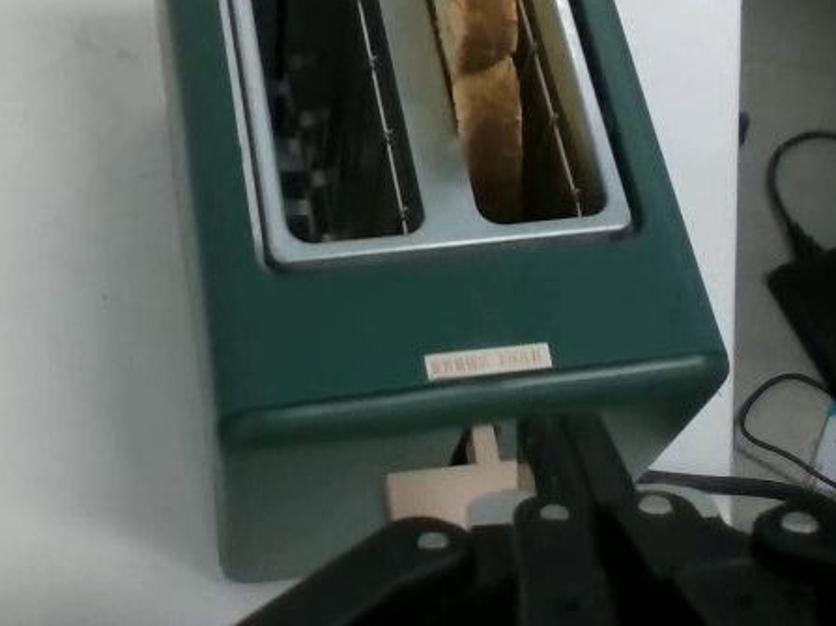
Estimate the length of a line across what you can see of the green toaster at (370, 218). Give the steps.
Actual size: about 12.2 cm
Edge pixels: (185, 239), (670, 185)
Size in the image = sqrt((670 - 185)^2 + (239 - 185)^2) = 488 px
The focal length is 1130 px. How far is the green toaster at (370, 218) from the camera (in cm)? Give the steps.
Depth = focal length * actual size / size in the image = 1130 * 12.2 / 488 = 28.2 cm
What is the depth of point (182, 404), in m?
0.419
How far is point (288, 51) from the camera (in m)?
0.393
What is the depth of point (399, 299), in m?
0.263
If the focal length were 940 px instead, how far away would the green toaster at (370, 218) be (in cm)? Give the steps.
Depth = focal length * actual size / size in the image = 940 * 12.2 / 488 = 23.5 cm
